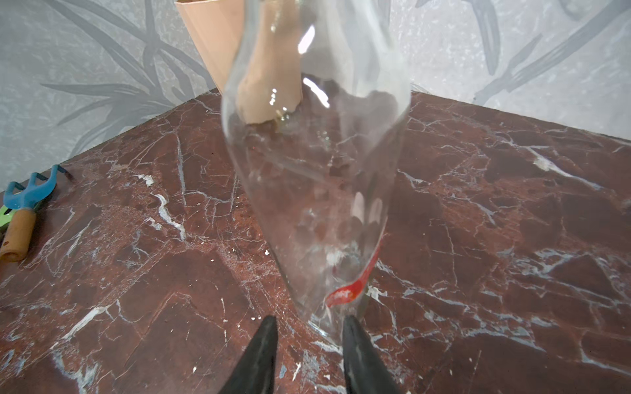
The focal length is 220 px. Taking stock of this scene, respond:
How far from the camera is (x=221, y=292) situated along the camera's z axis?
0.232 meters

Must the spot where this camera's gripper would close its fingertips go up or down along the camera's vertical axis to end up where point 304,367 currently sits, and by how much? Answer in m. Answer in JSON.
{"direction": "down", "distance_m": 0.080}

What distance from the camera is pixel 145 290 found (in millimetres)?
245

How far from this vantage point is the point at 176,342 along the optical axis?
207 mm

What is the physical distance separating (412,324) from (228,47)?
1.355ft

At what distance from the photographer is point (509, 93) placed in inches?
14.37

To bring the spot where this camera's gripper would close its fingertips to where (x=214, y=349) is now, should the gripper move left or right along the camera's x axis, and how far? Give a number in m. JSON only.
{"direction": "left", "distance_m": 0.085}

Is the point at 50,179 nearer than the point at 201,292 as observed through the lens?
No

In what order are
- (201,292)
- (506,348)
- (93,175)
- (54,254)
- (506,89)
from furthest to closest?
(93,175), (506,89), (54,254), (201,292), (506,348)

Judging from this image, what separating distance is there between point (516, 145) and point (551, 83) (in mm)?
111

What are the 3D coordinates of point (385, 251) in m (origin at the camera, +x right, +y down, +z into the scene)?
(0.084, 0.053, 0.238)

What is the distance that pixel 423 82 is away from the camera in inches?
17.59

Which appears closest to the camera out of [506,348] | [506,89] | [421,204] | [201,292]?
[506,348]

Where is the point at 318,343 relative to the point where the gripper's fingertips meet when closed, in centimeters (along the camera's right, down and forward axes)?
(0.8, 6.7, 9.7)

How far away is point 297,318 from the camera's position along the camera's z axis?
208 mm

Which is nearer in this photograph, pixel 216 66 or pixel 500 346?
pixel 500 346

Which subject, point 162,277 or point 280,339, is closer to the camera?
point 280,339

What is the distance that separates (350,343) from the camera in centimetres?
7.8

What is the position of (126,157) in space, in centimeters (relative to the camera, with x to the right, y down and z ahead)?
(-35.1, -7.4, 42.8)

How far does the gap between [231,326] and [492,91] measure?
0.510 m

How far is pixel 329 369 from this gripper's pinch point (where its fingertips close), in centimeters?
11.7

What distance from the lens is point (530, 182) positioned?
0.271 metres

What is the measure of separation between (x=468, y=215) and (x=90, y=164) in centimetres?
63.4

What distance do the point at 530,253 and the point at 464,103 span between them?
0.280 metres

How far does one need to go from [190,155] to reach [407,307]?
0.400 meters

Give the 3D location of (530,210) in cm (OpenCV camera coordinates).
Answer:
(24.8, 1.3, 24.7)

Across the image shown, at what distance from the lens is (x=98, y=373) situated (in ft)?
0.653
